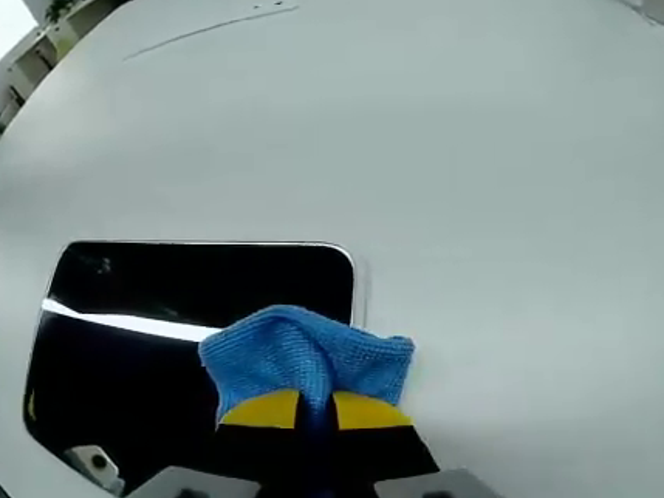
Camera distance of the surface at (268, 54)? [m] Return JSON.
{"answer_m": 0.263}
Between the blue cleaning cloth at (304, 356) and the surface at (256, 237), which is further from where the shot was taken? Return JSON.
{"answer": "surface at (256, 237)"}
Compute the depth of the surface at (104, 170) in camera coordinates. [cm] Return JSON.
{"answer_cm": 22.6}
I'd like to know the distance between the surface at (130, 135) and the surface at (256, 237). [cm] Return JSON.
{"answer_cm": 18.5}
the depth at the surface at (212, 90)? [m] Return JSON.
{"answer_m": 0.249}
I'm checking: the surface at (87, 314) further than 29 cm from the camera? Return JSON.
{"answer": false}
